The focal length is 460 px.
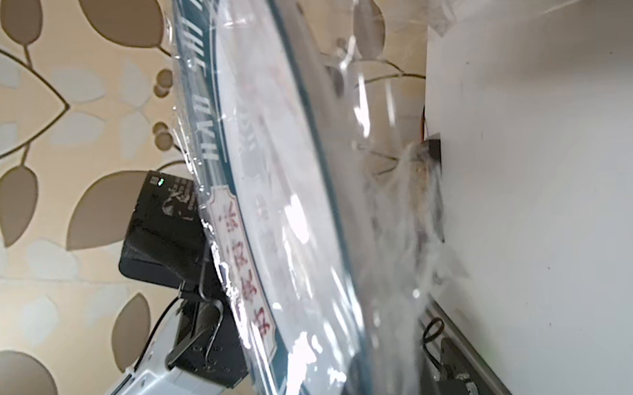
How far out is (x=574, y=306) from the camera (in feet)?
1.134

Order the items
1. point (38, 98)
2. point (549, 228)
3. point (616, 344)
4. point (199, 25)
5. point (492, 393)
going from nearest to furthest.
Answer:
point (199, 25) → point (616, 344) → point (549, 228) → point (492, 393) → point (38, 98)

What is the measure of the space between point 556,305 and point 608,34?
0.668 feet

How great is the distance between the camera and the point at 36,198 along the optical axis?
2.545 feet

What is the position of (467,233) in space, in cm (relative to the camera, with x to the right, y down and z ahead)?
(17.8, 3.7, 53.1)

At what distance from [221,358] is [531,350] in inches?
10.29

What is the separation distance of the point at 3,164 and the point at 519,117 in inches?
29.19

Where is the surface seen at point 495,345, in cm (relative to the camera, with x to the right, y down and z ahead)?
(18.8, 14.0, 48.6)

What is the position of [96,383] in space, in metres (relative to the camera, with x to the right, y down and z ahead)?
(-0.337, 0.263, 0.841)

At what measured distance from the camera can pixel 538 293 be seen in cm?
39.3

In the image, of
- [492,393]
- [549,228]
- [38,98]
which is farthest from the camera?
[38,98]

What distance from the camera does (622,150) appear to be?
27.9 centimetres

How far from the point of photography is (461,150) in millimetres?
535

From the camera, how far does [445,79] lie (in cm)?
58.3

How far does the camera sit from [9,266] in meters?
0.792

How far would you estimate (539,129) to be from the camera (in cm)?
37.1

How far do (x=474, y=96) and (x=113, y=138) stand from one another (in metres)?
0.562

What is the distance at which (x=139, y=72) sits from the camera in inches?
29.55

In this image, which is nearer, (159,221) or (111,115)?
(159,221)

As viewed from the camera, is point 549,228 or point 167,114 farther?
point 167,114

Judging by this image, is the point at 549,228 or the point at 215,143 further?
the point at 549,228

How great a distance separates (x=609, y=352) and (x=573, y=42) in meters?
0.208

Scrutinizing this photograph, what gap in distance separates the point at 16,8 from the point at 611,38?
2.603 feet
